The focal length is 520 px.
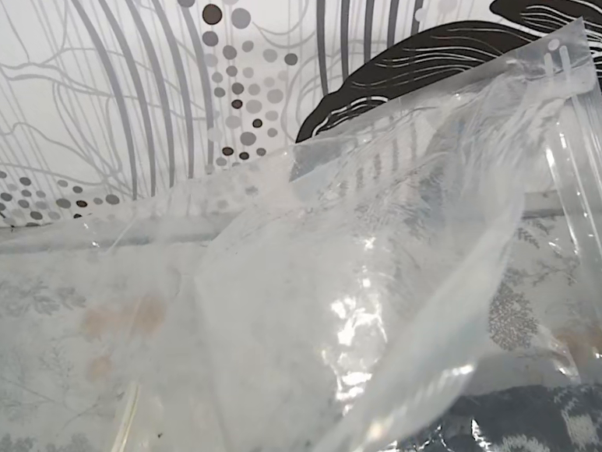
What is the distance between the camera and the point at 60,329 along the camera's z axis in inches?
18.26

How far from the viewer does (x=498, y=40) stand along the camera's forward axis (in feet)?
1.355

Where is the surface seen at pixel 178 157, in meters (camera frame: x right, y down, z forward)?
(-0.115, -0.062, 0.480)

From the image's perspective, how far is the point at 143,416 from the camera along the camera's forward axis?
43.0 centimetres

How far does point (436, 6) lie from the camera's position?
382 mm

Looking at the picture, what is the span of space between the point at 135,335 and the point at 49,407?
8.3 cm

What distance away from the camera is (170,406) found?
43.4 centimetres

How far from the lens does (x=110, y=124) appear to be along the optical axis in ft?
1.440

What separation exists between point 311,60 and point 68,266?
292mm

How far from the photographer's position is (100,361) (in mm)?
451

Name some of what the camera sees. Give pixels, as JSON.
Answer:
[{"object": "vacuum bag", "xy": [408, 280]}]

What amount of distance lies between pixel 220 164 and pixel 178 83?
97 millimetres

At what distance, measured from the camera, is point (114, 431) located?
1.393 feet

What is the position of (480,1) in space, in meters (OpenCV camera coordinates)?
(0.132, -0.157, 0.382)
